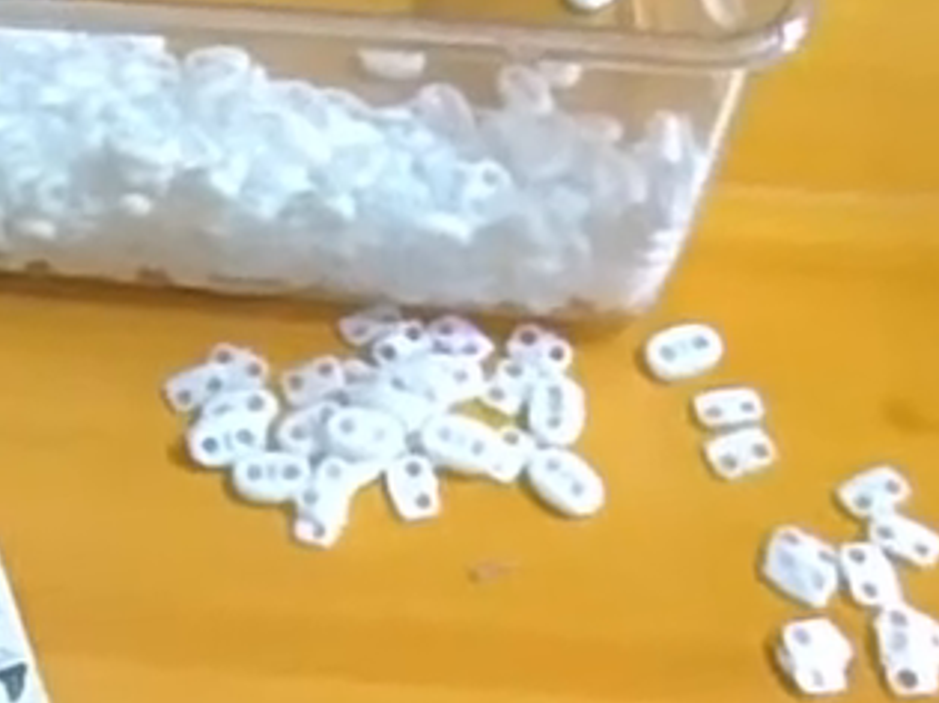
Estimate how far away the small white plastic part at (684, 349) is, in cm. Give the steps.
Edges: (642, 351), (725, 351)
Actual size ≈ 2.4 cm
Size in pixels = 725 - 642 = 83 px
Focal length ≈ 1940 px
Distance from the camera = focal length × actual size / size in pixels = 1940 × 2.4 / 83 = 56.1 cm
